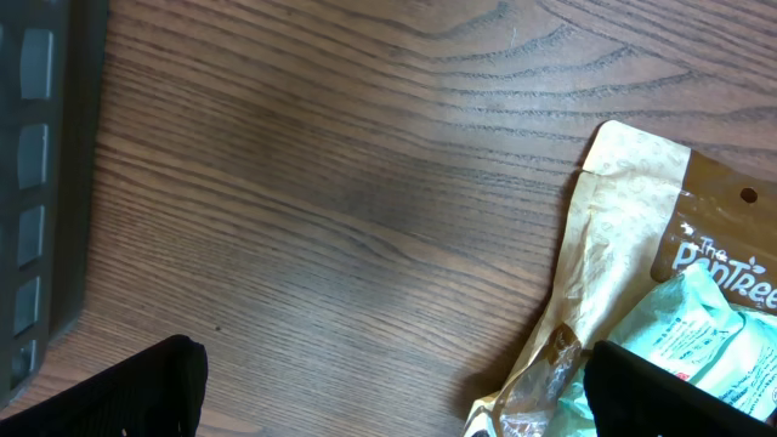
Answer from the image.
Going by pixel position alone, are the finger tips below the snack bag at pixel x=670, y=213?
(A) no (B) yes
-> (B) yes
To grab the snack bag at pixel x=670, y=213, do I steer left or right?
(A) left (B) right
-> (B) right
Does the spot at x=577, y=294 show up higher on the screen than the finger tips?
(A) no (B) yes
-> (B) yes
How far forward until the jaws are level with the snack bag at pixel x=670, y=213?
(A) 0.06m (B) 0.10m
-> (B) 0.10m
